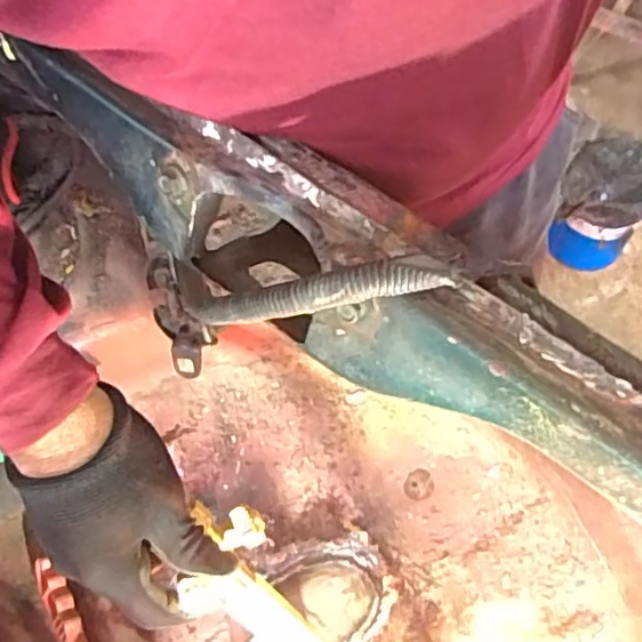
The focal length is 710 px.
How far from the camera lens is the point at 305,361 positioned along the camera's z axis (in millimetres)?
666

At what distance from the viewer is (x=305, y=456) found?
0.658 metres

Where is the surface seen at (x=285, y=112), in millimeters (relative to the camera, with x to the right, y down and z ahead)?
(-16, -86, 313)

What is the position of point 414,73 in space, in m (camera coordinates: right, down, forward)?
(0.038, -0.099, 0.305)

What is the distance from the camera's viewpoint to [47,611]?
1.968ft

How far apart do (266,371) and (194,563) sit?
0.296 m

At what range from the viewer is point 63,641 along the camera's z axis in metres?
0.574

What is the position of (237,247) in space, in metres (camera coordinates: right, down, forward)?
(-0.045, -0.036, 0.386)

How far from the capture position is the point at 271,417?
67.4 cm

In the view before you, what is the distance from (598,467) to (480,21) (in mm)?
179

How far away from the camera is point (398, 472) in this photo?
2.105 feet

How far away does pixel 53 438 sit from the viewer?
1.156 ft

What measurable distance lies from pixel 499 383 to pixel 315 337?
0.292 feet

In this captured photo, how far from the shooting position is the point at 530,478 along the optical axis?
60.5cm

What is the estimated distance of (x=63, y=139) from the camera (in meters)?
0.629
